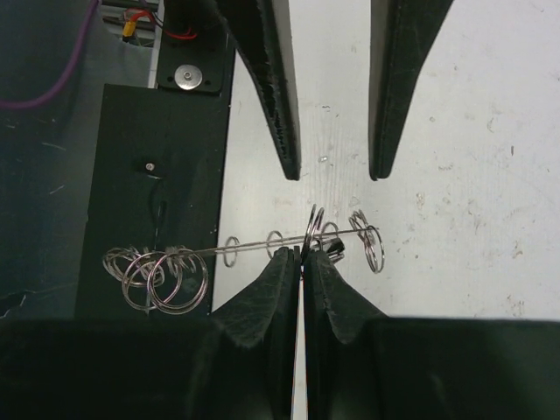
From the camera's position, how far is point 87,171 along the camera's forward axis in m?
0.411

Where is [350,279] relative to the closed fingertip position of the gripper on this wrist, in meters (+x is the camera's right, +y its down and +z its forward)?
(0.070, 0.059, 0.266)

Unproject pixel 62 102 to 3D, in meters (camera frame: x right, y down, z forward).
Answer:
(-0.230, -0.114, 0.419)

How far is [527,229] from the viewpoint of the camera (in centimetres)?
43.8

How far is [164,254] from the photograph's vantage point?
0.402m

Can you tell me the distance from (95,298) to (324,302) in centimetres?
36.7

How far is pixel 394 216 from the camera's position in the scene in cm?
42.8

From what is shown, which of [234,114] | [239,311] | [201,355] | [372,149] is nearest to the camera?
[201,355]

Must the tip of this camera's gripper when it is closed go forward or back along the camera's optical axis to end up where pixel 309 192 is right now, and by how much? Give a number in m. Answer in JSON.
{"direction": "forward", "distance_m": 0.275}

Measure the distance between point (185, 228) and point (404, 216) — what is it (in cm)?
24.4

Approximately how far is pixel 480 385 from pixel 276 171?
0.400 meters

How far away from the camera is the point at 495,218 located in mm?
436

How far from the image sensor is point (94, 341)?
0.033 m

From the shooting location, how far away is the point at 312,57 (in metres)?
0.444

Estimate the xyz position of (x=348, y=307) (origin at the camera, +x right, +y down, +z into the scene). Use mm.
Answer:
(16, 22, 86)

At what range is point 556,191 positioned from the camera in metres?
0.447

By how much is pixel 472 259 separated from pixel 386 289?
0.111m

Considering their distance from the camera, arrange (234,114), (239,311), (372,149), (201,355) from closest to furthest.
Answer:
1. (201,355)
2. (239,311)
3. (372,149)
4. (234,114)

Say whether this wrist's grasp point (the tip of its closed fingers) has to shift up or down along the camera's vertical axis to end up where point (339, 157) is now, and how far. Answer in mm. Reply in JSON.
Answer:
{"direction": "up", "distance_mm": 79}

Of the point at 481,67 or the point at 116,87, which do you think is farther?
the point at 481,67

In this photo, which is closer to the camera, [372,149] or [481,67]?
[372,149]

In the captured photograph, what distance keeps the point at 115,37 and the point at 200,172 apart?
0.591ft

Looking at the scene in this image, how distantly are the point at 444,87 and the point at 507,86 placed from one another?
0.087 m

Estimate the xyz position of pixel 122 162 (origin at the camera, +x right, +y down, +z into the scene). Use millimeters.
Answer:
(-165, -50, 411)

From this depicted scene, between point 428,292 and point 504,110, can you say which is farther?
point 504,110

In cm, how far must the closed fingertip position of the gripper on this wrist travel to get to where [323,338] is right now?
6.9

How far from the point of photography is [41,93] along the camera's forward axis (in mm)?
418
